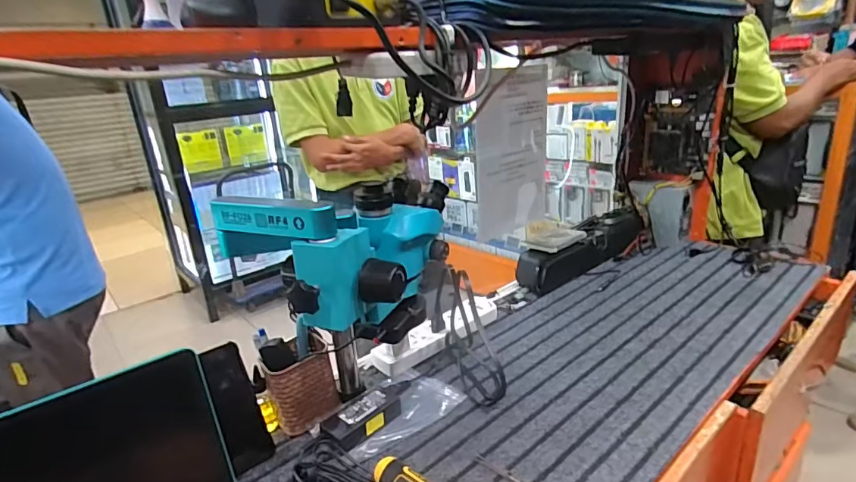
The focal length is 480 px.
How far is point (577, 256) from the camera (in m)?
1.060
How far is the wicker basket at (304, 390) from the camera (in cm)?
67.9
